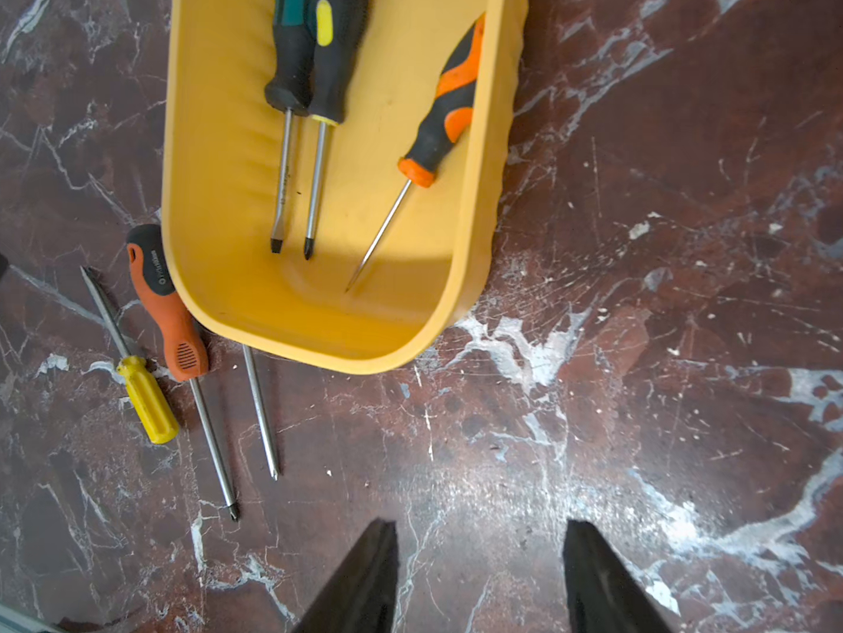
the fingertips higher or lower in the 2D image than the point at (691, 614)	Higher.
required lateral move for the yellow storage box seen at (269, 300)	Left.
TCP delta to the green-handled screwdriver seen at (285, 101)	Left by 11 cm, up by 9 cm and forward by 18 cm.
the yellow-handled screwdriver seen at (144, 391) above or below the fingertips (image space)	Above.
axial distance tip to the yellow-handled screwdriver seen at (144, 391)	17 cm.
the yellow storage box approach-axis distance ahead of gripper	14 cm.
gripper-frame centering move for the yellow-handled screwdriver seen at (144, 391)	Left by 25 cm and down by 9 cm.
